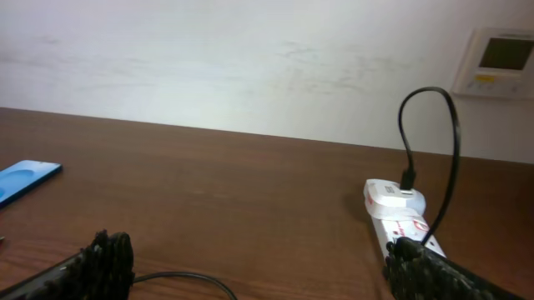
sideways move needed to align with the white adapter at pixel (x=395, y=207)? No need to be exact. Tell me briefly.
17 centimeters right.
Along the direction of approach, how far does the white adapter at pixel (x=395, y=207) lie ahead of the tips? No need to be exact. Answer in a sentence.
That'd be 21 centimeters.
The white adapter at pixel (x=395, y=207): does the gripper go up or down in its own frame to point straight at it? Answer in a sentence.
The gripper should go down.
